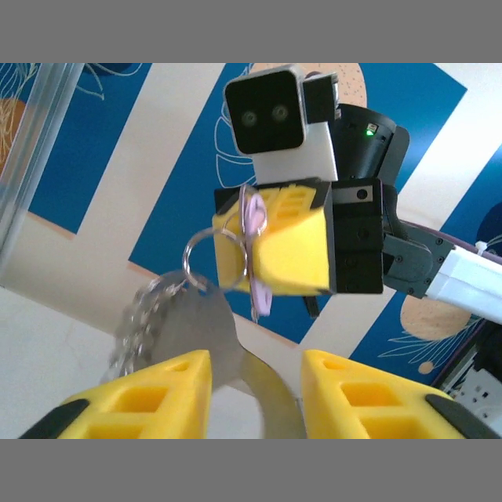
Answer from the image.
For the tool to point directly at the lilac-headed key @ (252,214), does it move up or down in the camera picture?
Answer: Up.
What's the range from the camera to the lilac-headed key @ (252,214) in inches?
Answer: About 4.6 in.
